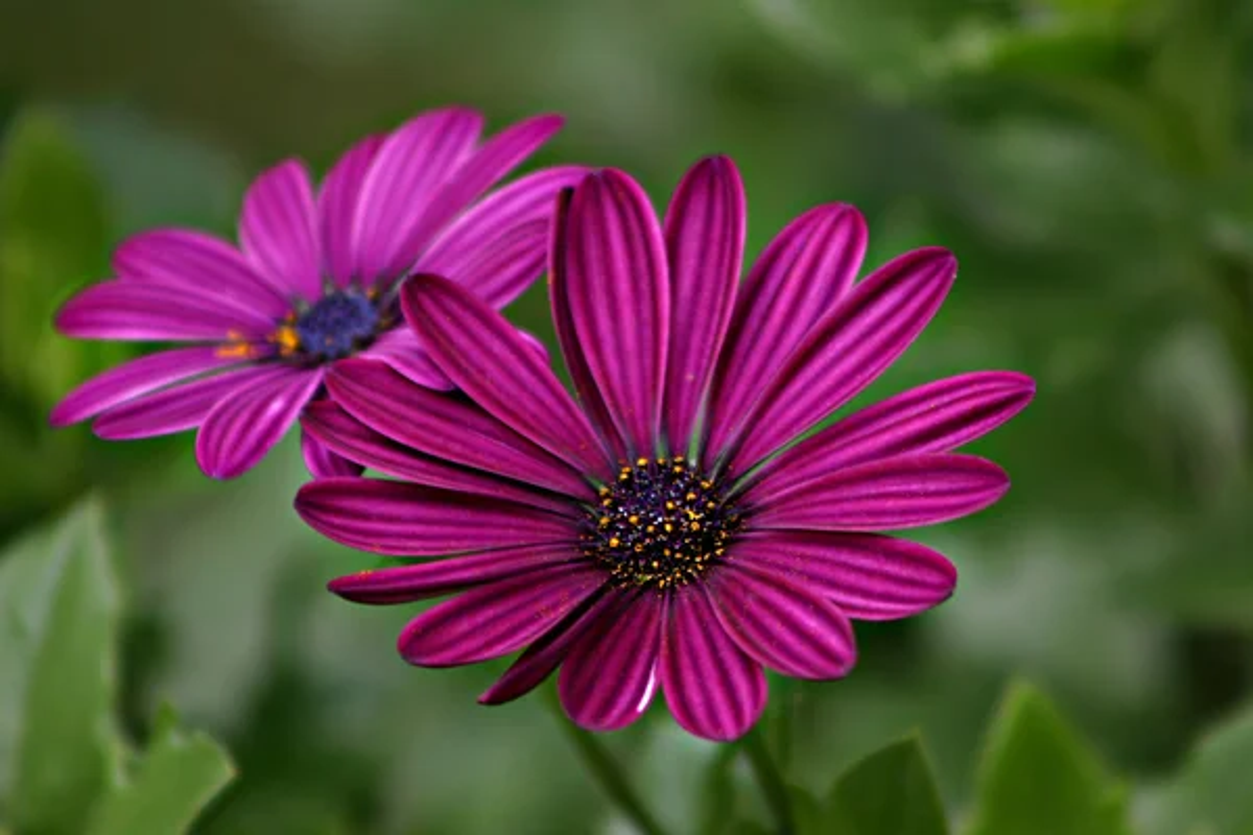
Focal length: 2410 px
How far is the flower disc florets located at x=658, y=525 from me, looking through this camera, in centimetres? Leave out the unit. 20.0
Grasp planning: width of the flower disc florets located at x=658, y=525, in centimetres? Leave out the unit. 1.3
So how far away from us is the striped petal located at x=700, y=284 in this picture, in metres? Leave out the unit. 0.199
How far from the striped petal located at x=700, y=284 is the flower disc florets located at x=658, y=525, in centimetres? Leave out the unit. 2.0
